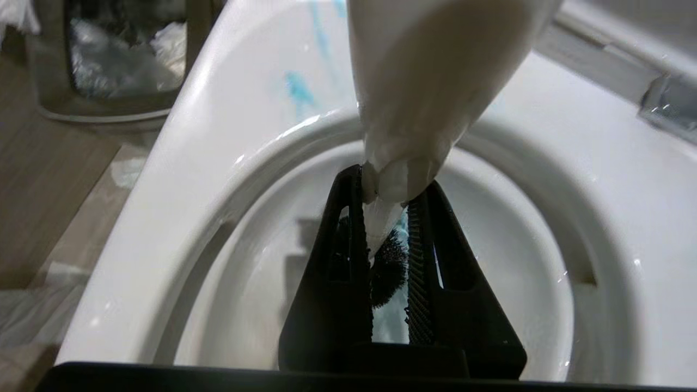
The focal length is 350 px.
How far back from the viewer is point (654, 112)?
20.7 centimetres

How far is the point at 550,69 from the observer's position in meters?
0.208

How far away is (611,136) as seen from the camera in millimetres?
207

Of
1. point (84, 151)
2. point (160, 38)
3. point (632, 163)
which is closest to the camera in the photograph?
point (632, 163)

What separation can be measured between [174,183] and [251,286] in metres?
0.131

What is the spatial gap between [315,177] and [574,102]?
0.184 metres

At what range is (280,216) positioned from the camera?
28.9cm

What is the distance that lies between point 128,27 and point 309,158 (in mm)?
321

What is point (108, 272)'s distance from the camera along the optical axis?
0.646ft

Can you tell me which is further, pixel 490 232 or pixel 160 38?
pixel 160 38

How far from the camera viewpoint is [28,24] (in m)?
0.331

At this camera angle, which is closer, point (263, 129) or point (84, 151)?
point (263, 129)

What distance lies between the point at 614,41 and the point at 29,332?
741 millimetres

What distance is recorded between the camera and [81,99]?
0.336 meters

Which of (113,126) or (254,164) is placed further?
(113,126)

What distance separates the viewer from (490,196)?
0.941ft

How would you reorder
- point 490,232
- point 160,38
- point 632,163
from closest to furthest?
point 632,163 < point 490,232 < point 160,38

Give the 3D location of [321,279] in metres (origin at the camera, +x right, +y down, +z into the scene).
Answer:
(-0.007, 0.020, 0.084)

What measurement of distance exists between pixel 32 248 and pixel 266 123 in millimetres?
612

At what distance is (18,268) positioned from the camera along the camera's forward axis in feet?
1.872

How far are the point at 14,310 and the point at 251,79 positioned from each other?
516 millimetres

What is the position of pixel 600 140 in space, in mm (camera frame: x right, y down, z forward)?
(149, -33, 206)

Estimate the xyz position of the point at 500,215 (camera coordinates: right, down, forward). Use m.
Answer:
(0.126, 0.016, 0.294)
